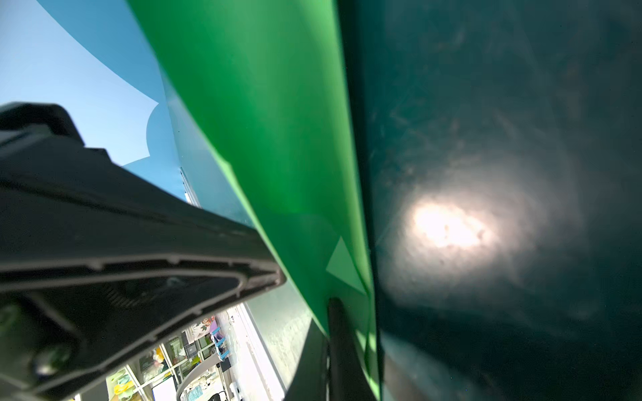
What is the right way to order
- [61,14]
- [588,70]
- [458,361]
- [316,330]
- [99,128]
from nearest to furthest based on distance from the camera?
[588,70] → [458,361] → [316,330] → [61,14] → [99,128]

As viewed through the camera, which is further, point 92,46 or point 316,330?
point 92,46

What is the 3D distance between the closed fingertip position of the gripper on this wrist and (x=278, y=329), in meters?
0.100

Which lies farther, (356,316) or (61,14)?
(61,14)

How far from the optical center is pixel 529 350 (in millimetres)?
42

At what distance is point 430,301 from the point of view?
5.7cm

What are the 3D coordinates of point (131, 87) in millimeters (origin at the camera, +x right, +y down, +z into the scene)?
(-427, -209, 501)

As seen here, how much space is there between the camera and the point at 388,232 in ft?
0.205

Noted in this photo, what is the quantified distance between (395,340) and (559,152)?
63mm

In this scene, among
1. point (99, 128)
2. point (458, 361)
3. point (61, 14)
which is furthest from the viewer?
point (99, 128)

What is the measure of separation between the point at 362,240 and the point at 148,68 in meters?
0.649

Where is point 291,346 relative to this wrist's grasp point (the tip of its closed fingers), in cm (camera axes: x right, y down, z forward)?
(-2.1, 5.4, 6.3)

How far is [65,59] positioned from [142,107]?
131mm

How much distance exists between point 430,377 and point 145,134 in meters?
0.697

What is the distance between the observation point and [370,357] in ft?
0.261

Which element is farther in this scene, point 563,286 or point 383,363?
point 383,363

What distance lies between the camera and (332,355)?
6.6 centimetres

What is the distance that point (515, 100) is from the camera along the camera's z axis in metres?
0.036

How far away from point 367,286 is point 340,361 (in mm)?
21

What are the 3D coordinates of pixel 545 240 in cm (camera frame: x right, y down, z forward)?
(3.6, 0.8, 3.6)

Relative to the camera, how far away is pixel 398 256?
62mm

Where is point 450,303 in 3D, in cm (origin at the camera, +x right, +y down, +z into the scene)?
(3.0, 2.5, 5.2)

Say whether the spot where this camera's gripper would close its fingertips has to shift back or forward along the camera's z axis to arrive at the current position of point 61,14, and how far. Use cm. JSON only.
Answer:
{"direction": "forward", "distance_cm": 31.5}

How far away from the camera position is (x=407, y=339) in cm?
6.6

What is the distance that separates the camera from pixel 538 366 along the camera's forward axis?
41 mm

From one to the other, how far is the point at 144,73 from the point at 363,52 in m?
0.641

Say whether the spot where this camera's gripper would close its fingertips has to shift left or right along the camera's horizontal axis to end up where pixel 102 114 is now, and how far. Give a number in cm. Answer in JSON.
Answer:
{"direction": "left", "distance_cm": 48.4}
